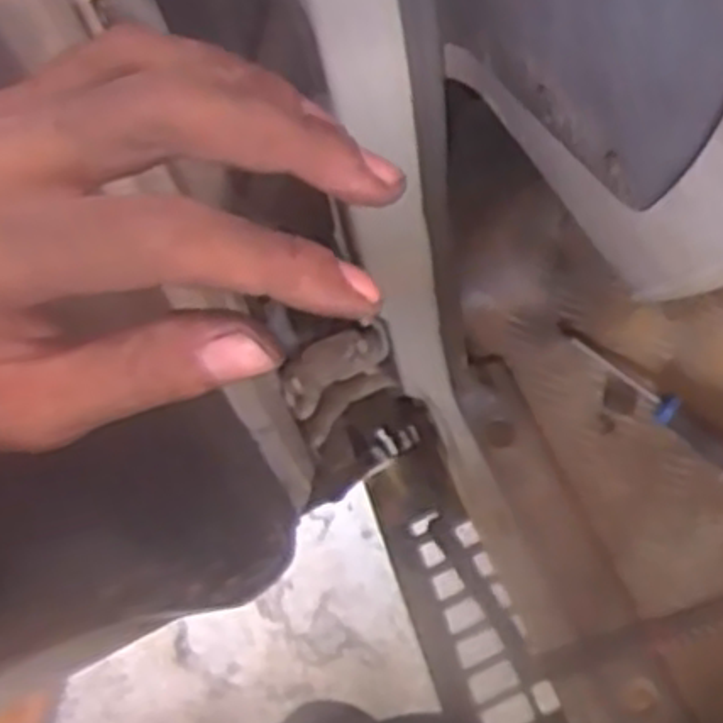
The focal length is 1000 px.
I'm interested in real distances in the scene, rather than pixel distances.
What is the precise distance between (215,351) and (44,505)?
0.269 meters

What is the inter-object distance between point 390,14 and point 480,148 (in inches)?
6.00

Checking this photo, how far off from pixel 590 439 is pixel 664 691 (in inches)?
7.47

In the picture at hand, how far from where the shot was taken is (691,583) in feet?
2.294

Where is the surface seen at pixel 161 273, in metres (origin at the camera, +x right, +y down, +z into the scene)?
(-0.043, -0.020, 0.232)

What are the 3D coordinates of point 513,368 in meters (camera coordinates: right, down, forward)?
(0.120, 0.005, 0.767)

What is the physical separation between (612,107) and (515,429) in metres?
0.461

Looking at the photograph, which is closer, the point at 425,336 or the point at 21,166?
the point at 21,166

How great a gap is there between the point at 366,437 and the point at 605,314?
240mm

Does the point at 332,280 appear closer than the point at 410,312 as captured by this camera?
Yes

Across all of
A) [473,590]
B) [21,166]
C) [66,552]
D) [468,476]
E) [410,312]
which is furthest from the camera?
[473,590]

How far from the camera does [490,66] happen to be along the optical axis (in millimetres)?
414

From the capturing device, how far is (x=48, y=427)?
0.858ft

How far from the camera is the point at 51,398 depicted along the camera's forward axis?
257mm

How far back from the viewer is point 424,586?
1009 millimetres

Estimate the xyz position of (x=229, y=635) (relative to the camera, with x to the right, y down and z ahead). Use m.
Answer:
(-0.193, 0.416, 1.572)

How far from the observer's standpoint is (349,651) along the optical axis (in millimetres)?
1510

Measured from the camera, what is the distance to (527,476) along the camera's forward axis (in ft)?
2.463

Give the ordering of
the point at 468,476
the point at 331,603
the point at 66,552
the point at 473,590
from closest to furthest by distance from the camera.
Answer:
1. the point at 66,552
2. the point at 468,476
3. the point at 473,590
4. the point at 331,603

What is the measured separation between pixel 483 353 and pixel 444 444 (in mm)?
110

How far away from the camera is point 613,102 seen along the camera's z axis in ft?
1.018

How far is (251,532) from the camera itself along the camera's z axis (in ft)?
2.049

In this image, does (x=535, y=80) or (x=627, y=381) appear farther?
(x=627, y=381)
